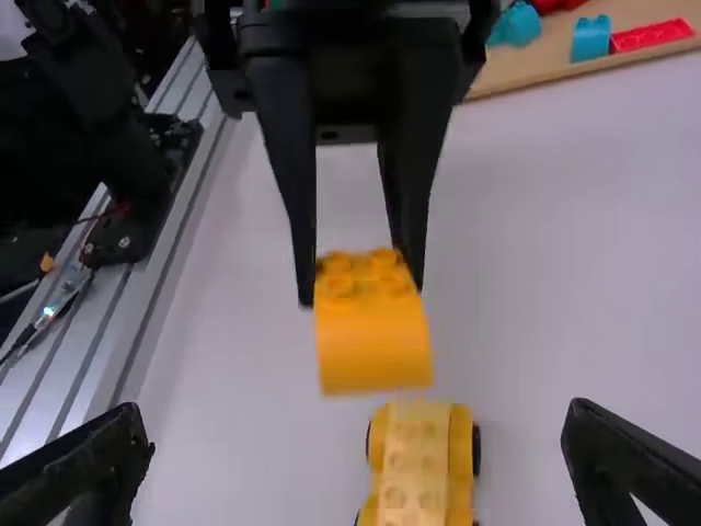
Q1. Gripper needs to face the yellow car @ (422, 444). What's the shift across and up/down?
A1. Right 0.034 m / down 0.100 m.

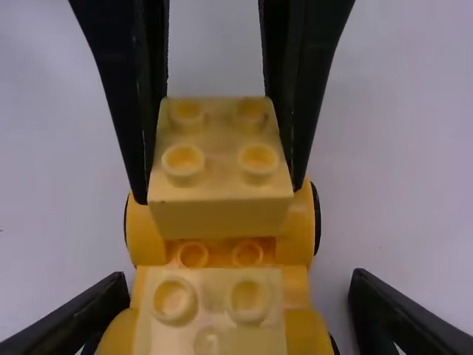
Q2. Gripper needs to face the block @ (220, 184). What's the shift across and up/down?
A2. Left 0.004 m / up 0.044 m.

